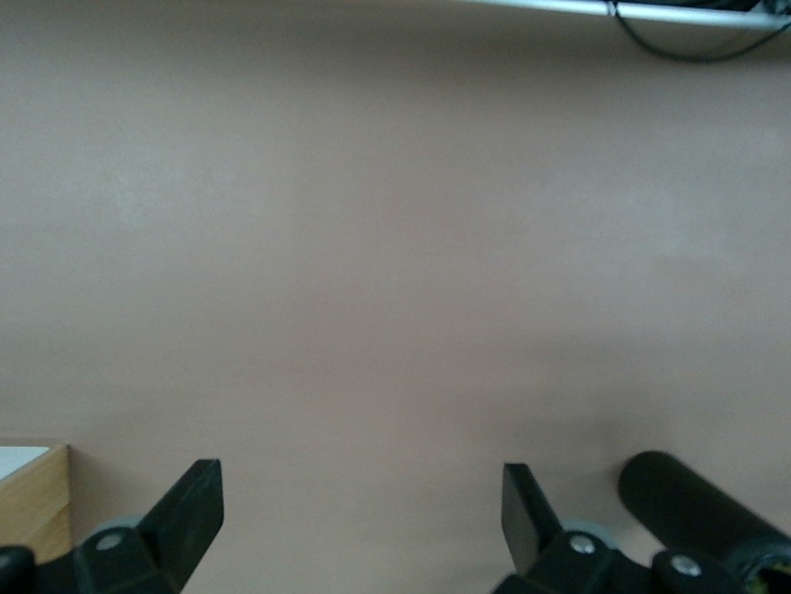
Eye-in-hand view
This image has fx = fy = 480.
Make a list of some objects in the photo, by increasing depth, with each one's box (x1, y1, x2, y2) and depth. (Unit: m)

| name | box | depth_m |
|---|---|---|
| wooden box | [0, 446, 73, 563] | 0.519 |
| black cylinder | [618, 452, 791, 582] | 0.526 |

